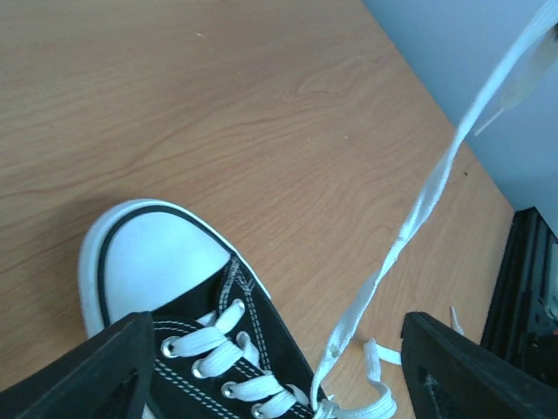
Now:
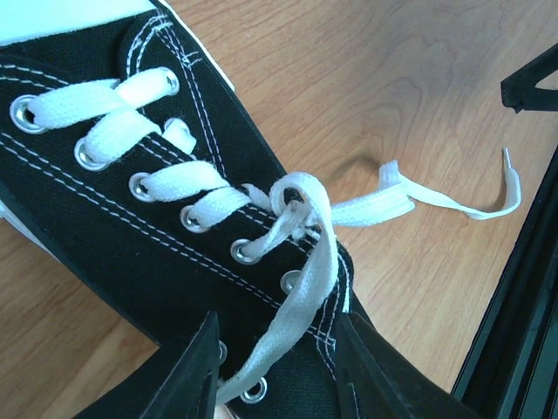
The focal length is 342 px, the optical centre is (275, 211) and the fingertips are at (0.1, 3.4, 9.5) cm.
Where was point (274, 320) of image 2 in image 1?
out of view
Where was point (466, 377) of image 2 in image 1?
out of view
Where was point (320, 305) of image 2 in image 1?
out of view
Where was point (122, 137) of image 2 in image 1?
[225, 362]
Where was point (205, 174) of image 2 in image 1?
[270, 384]
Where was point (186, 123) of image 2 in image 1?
[247, 333]
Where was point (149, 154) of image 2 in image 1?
[238, 371]
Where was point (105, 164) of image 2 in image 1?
[210, 376]
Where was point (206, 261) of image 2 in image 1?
out of view
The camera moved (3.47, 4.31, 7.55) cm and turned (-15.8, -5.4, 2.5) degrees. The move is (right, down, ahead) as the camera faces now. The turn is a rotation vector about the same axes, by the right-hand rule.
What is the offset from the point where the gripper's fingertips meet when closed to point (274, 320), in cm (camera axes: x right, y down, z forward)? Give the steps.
In image 1: out of view, so can't triangulate
Estimated depth ≈ 10.0 cm
Right of the camera = (x - centre x) · depth / focal length = (274 - 275) · 10.0 / 342 = 0.0 cm
Down from the camera = (y - centre y) · depth / focal length = (320 - 211) · 10.0 / 342 = 3.2 cm
From the fingertips = (right, down, depth) - fingertips = (0.0, 3.2, 10.0) - (0.1, 3.4, 9.5) = (-0.1, -0.2, 0.5) cm
Between the fingers? maybe
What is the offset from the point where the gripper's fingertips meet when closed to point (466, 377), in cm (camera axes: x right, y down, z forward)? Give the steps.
In image 1: out of view, so can't triangulate
Estimated depth ≈ 20.0 cm
Right of the camera ≈ 11.3 cm
Down from the camera ≈ 9.9 cm
From the fingertips = (right, down, depth) - fingertips = (11.3, 9.9, 20.0) - (0.1, 3.4, 9.5) = (11.2, 6.5, 10.5) cm
Between the fingers? no
